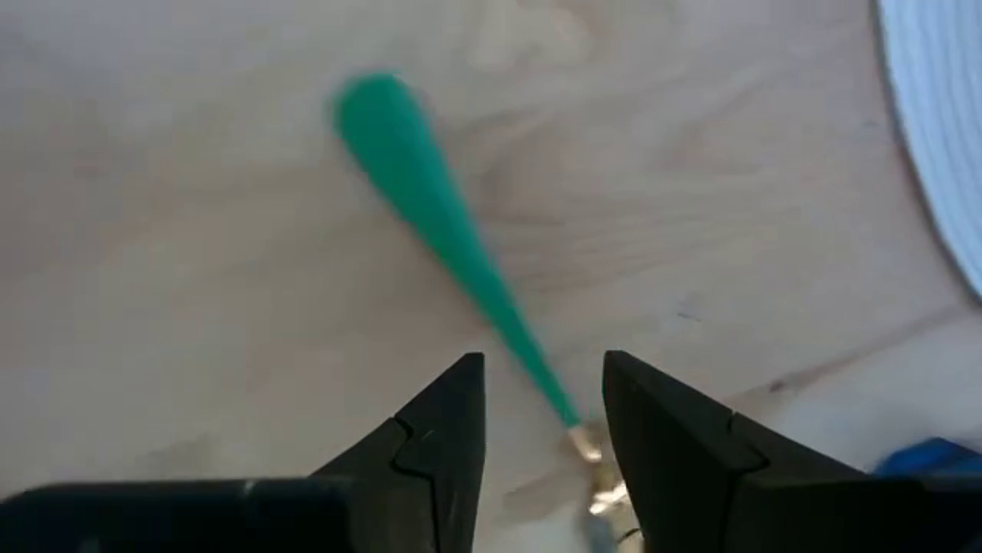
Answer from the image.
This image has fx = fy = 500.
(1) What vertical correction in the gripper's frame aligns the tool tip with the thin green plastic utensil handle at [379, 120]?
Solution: 0.051 m up
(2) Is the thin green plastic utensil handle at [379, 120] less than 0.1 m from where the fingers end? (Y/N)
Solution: Y
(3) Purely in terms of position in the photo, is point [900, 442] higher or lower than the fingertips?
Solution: lower
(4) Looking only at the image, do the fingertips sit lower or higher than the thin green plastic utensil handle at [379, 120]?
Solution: lower
